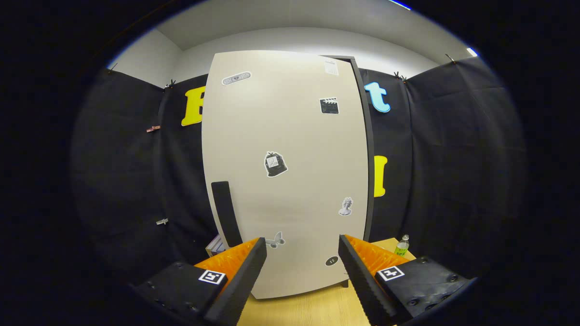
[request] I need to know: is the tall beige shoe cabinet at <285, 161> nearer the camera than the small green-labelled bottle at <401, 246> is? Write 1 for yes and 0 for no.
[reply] 1
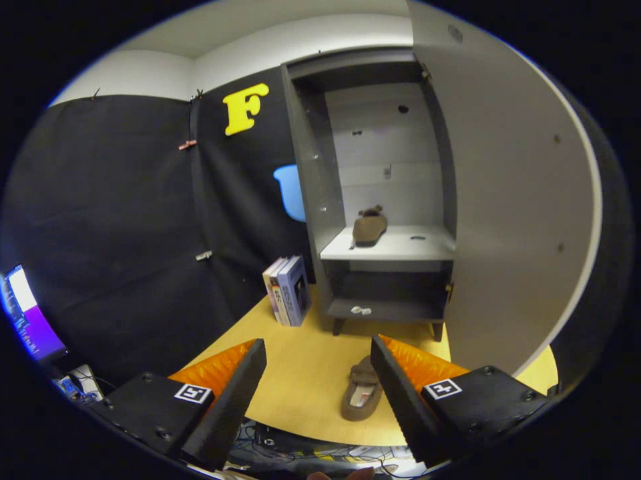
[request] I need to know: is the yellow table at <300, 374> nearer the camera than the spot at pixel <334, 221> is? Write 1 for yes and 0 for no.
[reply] 1
